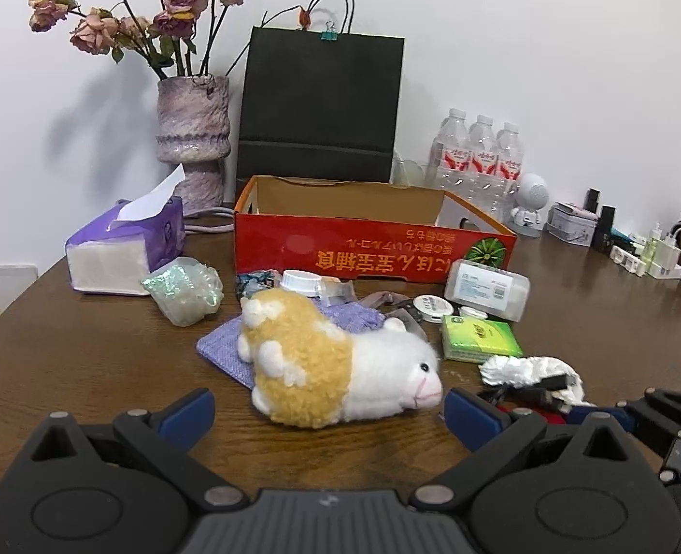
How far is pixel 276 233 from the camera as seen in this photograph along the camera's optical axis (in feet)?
1.192

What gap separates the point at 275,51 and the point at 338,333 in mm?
502

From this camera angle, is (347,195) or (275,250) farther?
(347,195)

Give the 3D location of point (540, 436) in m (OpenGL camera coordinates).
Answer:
(0.054, -0.042, -0.079)

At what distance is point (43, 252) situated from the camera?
674 millimetres

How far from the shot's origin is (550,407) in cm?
17.6

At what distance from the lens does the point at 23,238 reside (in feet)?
2.127

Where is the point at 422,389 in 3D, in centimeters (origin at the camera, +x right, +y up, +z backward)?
(4.9, -6.7, -20.4)

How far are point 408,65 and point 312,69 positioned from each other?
0.215m

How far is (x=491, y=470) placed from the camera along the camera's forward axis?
2.54 inches

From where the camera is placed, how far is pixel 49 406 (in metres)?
0.181

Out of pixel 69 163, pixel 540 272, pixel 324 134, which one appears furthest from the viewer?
pixel 69 163

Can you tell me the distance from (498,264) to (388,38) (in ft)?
1.287

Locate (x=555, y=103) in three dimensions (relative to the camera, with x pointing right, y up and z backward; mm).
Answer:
(492, 407, -652)

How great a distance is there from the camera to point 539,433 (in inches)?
3.08

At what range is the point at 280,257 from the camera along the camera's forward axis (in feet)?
1.235

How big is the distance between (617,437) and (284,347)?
0.515 feet

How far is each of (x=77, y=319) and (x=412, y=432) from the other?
31.1cm

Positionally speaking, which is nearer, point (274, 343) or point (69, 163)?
point (274, 343)

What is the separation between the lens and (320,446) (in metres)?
0.198

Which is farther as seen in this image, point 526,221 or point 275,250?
point 526,221

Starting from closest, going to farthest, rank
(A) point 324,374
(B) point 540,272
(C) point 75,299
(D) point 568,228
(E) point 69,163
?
(A) point 324,374 < (C) point 75,299 < (B) point 540,272 < (E) point 69,163 < (D) point 568,228

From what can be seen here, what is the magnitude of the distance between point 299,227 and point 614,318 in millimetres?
436
